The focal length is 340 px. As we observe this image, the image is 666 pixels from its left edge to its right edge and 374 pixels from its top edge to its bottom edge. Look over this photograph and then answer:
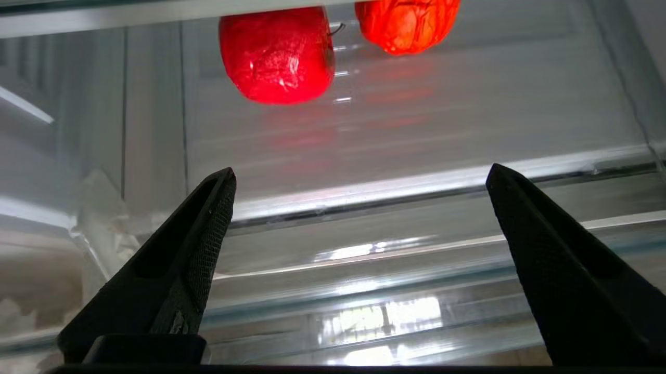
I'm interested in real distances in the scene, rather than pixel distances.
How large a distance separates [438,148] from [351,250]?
0.385 ft

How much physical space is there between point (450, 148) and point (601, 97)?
13.4cm

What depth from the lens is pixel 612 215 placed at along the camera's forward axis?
0.308 m

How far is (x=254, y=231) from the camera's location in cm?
30.8

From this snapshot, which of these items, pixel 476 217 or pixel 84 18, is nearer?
pixel 84 18

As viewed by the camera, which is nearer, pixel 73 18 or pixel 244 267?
pixel 73 18

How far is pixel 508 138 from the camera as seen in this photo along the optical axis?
0.279 metres

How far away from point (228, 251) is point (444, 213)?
7.91 inches

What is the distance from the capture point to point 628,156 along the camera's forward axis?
295mm

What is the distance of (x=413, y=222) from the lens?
1.015 feet

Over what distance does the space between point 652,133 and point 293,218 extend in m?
0.321

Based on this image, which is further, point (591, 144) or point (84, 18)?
point (591, 144)

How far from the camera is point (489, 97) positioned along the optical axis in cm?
27.6

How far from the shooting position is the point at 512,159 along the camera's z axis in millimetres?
280

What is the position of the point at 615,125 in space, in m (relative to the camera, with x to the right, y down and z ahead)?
(0.240, -0.049, 0.281)

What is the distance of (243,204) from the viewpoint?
27.4 cm

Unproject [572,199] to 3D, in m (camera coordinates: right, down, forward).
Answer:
(0.227, 0.015, 0.314)

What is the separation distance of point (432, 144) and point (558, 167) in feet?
0.419

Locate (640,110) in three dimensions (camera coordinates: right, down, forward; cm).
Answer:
(25.6, -6.1, 27.4)

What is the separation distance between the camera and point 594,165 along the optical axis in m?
0.301

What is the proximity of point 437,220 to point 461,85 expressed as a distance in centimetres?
12.0
